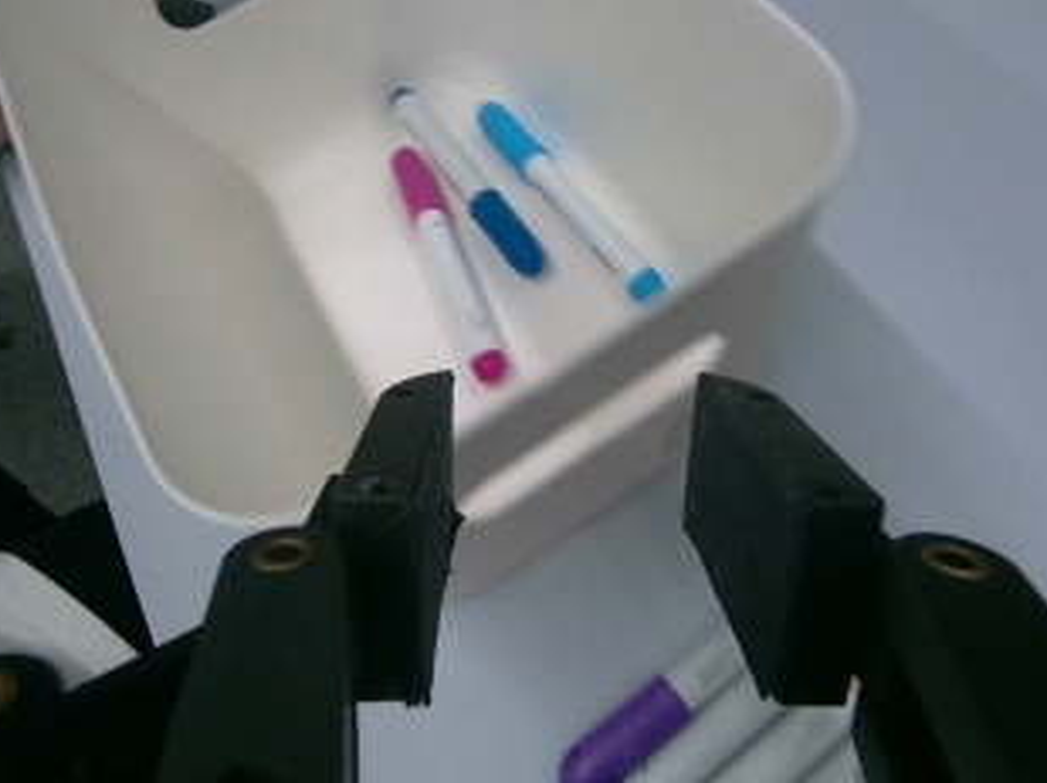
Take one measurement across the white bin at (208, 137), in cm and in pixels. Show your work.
Real size ≈ 17.5 cm
Opposite edges: (66, 277), (784, 277)
Size in pixels = 784 − 66 = 718 px
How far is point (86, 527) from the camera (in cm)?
44.0
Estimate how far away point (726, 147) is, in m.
0.234
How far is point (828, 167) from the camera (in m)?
0.153
